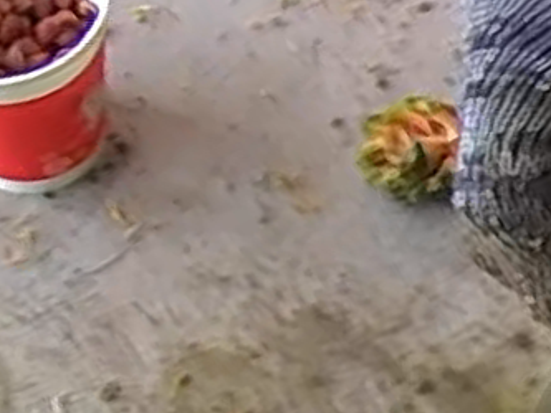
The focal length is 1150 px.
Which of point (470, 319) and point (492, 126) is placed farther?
point (470, 319)

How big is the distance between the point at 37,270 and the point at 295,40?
142 mm

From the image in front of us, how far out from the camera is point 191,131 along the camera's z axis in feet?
1.47

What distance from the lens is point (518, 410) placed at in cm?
39.4

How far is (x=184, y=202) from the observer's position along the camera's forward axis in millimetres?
433

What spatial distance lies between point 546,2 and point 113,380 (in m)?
0.23

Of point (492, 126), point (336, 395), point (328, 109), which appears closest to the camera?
point (492, 126)

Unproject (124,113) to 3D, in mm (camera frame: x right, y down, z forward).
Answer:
(-59, -37, 453)

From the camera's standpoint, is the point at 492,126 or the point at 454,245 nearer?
the point at 492,126

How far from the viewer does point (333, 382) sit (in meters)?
0.40

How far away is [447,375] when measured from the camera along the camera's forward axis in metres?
0.40

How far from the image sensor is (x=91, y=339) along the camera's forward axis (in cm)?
40.4

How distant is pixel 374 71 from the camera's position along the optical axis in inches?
18.29

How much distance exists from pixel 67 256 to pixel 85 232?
12 millimetres

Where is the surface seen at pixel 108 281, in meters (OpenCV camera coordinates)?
(-0.060, 0.027, 0.417)

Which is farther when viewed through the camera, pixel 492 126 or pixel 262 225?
pixel 262 225

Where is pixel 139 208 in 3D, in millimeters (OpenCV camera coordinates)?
(-50, 1, 430)

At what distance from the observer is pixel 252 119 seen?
0.45 meters

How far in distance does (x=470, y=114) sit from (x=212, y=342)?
7.97 inches

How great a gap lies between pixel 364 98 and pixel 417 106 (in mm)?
42

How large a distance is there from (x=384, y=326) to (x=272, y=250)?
5.0 cm

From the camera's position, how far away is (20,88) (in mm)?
364

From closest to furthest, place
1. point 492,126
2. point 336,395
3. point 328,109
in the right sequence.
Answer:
point 492,126 < point 336,395 < point 328,109
